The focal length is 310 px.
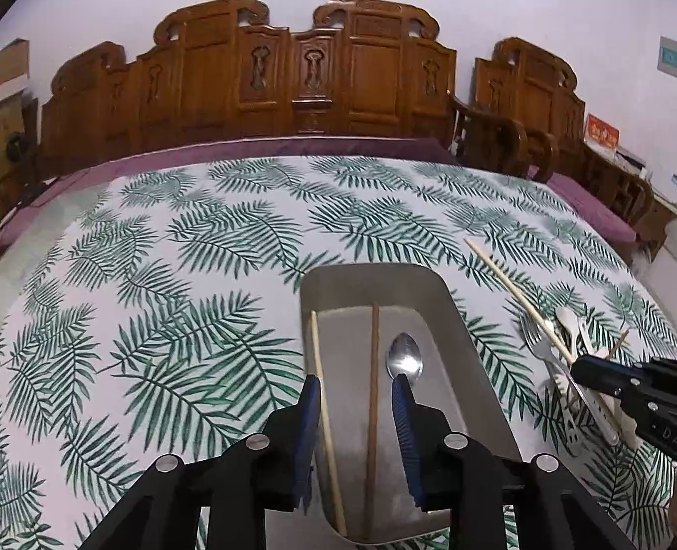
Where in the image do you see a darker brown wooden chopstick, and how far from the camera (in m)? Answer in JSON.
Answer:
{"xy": [373, 397], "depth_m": 0.223}

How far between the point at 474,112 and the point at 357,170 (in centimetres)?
67.3

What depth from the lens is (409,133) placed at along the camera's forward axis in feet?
3.904

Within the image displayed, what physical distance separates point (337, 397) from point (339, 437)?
0.107ft

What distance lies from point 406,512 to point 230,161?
0.664 m

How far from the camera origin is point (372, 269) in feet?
0.880

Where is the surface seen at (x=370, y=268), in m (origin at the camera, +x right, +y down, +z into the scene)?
(0.028, -0.006, 0.268)

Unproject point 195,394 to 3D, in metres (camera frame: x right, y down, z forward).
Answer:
(-0.119, 0.094, 0.218)

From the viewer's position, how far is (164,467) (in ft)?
0.201

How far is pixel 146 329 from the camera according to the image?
26.4cm

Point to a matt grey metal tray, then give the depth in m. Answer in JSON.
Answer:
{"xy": [477, 366], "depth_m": 0.197}

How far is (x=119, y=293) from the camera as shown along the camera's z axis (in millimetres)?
300

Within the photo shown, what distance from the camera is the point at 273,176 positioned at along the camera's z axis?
1.778 ft

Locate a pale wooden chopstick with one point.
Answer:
(325, 411)

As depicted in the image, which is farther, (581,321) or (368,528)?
(581,321)

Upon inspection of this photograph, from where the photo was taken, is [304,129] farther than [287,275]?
Yes

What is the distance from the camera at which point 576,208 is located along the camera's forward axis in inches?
32.40

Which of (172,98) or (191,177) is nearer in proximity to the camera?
(191,177)

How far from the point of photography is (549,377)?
0.239 meters

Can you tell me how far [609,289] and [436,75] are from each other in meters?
1.147

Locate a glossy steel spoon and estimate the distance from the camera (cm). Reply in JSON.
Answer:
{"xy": [404, 356], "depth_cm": 23.2}
